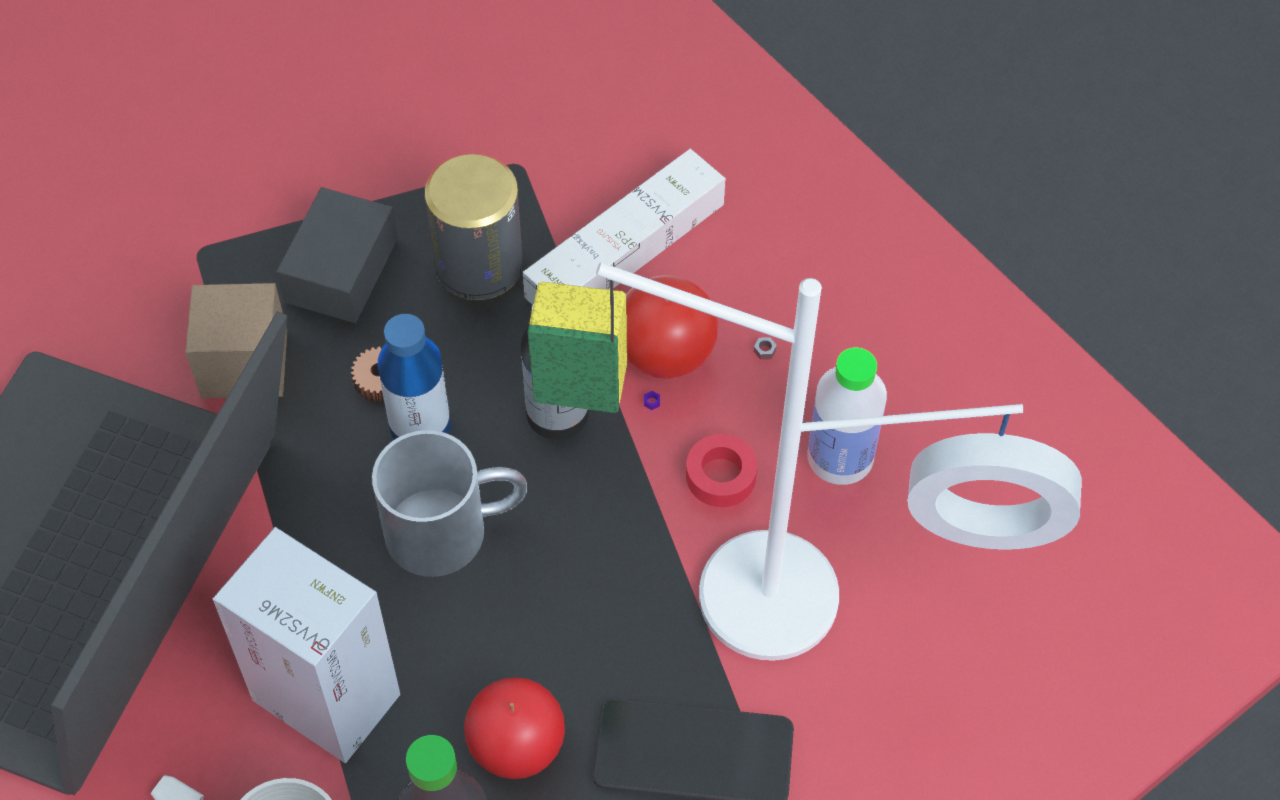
What's the camera depth reading for the box at [228, 332]? Report lengths in meters. Return JSON.
Answer:
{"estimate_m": 1.62}
Estimate the camera's range to the nut at [765, 353]. Report lengths in meters. Return JSON.
Answer:
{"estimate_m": 1.69}
I'd like to know the distance between the nut at [765, 353] and the box at [228, 332]. Report lengths in meters. Return JSON.
Answer:
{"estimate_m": 0.43}
What's the depth of point [470, 455] in this frame? Report lengths in meters. Return JSON.
Answer:
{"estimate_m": 1.54}
the depth at the laptop at [89, 531]? Report lengths in meters. Return JSON.
Answer:
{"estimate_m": 1.59}
Length of the straight line joining the laptop at [89, 531] and point [643, 404]? Report lengths in meters. Return JSON.
Answer:
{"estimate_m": 0.45}
Please tell me the depth of point [260, 438] as seen from the camera. Report lengths in meters. Return JSON.
Answer:
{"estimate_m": 1.59}
Distance of point [691, 756] from the lens? Report lengths in meters. Return JSON.
Answer:
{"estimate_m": 1.51}
